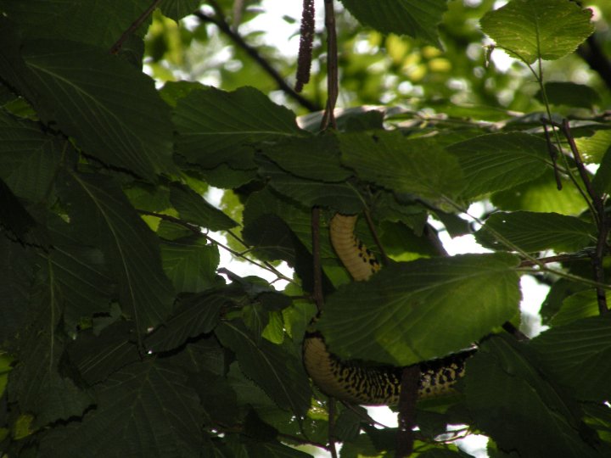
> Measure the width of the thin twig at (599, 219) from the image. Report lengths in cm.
0.6cm.
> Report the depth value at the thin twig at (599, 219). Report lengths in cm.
64.5cm.
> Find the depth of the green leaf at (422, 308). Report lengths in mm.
553mm.
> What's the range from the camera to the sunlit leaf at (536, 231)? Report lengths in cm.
68.9cm.
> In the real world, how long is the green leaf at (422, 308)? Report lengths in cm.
9.7cm.
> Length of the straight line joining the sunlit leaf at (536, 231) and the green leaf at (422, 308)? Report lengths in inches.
6.4in.
